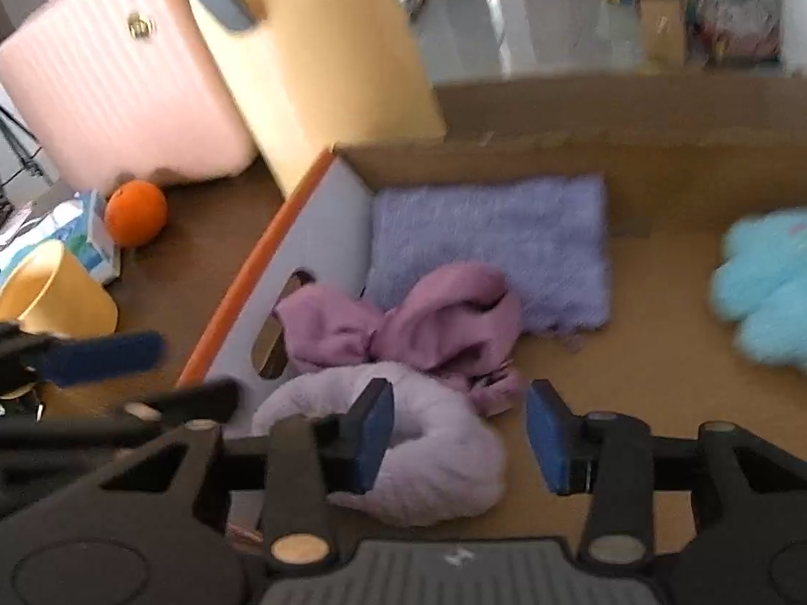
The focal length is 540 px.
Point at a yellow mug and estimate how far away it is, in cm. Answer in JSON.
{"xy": [51, 292], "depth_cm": 31.6}
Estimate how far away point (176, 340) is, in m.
0.353
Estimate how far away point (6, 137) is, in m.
1.816
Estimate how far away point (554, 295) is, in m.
0.272
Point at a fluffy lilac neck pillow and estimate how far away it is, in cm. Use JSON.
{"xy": [442, 469], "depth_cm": 19.2}
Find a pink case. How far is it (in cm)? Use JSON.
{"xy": [111, 73], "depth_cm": 38.3}
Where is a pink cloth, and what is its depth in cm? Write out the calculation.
Location: (458, 324)
Opposite edges: (287, 347), (518, 337)
Apparent size = sqrt((518 - 287)^2 + (347 - 337)^2) = 231 px
Real size: about 10.9 cm
Depth = focal length * real size / apparent size = 540 * 10.9 / 231 = 25.5 cm
